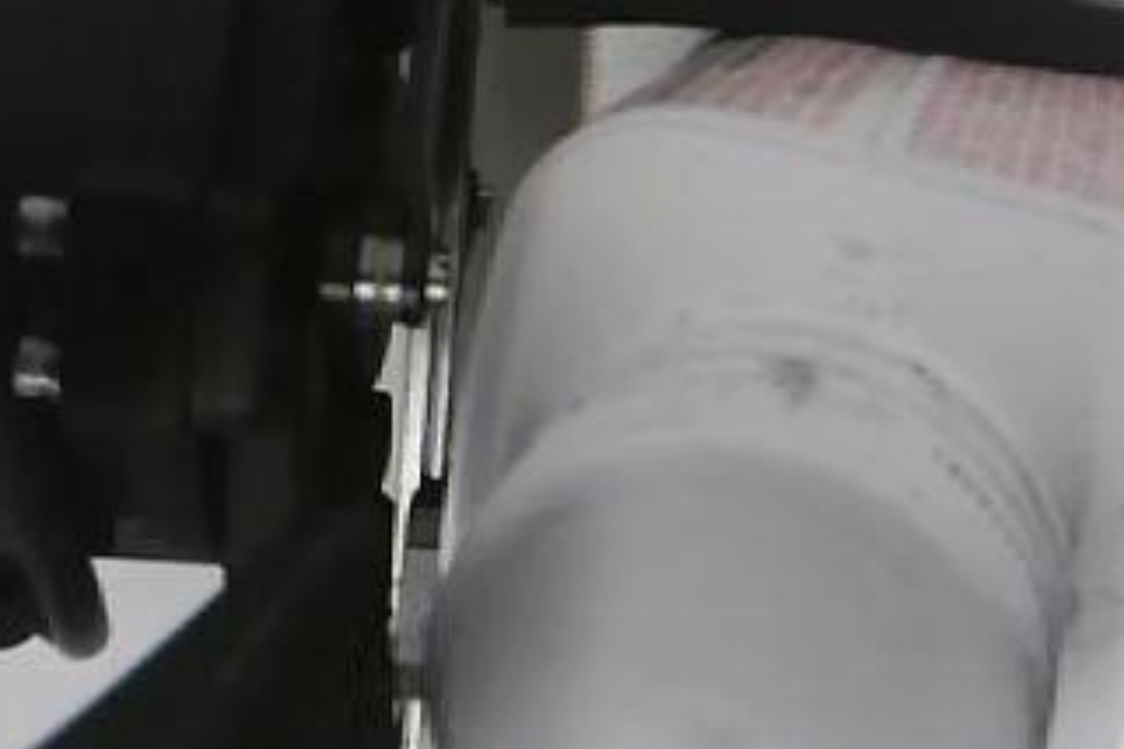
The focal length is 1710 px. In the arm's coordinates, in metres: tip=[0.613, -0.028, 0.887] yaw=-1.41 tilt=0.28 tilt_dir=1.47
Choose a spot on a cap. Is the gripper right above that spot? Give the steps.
Cap: at (740, 705)
Spot straight below the gripper: (784, 632)
Offset right in the image ≈ 0.003 m
Offset up in the image ≈ 0.007 m, after correcting for the viewing angle (in raw pixels, the point is below the landing spot)
Image right, in the arm's axes = (cos(yaw), sin(yaw)) = (cos(-1.41), sin(-1.41)) = (0.160, -0.987)
Image up, in the arm's axes = (-sin(yaw), cos(yaw)) = (0.987, 0.160)
Move = offset right × image right + offset up × image up = 0.003 × (0.160, -0.987) + 0.007 × (0.987, 0.160) = (0.007, -0.002) m
Target = tip + move = (0.613, -0.028) + (0.007, -0.002) = (0.620, -0.030) m
Distance to move = √(0.007² + (-0.002)²) = 0.007 m
Lined up (within 0.02 m)? 0.007 < 0.02, so yes
